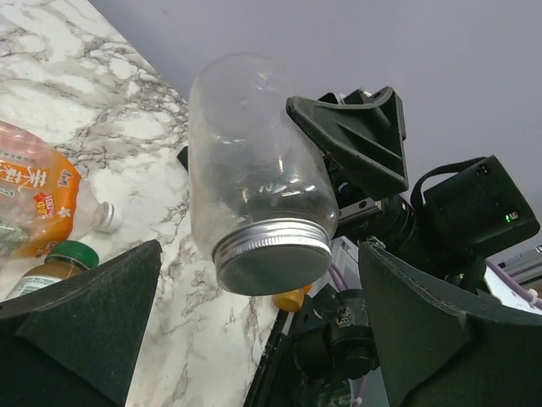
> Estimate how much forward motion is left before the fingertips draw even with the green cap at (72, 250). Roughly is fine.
7 centimeters
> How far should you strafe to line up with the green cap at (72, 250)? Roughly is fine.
17 centimeters left
